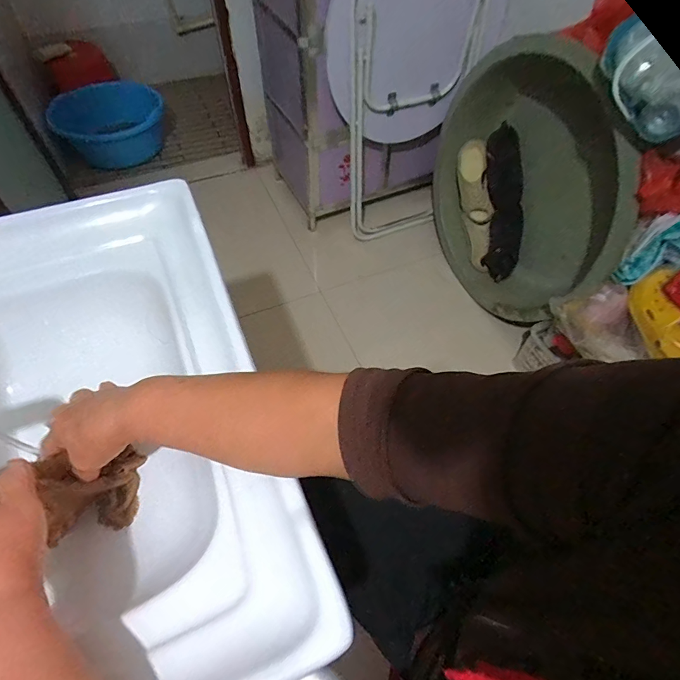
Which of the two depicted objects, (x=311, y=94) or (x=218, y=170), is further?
(x=218, y=170)

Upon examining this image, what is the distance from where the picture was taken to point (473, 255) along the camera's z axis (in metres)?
1.426

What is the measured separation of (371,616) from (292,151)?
142.7cm

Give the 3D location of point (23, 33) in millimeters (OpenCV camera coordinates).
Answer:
(-1529, -1480, 1970)

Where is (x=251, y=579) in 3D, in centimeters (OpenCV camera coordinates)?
(-7.8, 21.3, 36.2)

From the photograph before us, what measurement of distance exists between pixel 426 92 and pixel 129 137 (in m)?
1.421

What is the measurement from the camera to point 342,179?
1.450 m

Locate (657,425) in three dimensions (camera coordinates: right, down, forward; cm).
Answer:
(20.4, 5.5, 26.3)

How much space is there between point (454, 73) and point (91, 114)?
1.629 meters

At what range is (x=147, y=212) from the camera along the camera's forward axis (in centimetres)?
58.9

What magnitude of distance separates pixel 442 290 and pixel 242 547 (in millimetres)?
1285

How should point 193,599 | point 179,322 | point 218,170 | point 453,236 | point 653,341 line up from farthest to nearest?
point 218,170 → point 453,236 → point 653,341 → point 179,322 → point 193,599

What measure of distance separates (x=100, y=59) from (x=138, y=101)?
48.7 cm

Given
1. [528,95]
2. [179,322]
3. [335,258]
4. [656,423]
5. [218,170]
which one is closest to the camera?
[656,423]

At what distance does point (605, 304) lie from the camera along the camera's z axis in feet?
3.177

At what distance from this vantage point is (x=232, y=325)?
1.560 feet

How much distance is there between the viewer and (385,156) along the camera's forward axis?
1529 millimetres

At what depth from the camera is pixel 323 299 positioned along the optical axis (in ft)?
4.646

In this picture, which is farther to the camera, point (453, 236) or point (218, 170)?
point (218, 170)

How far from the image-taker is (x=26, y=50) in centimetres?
199.7

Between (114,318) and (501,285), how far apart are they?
119.5 centimetres

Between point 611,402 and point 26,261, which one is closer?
point 611,402

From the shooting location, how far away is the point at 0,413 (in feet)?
1.767
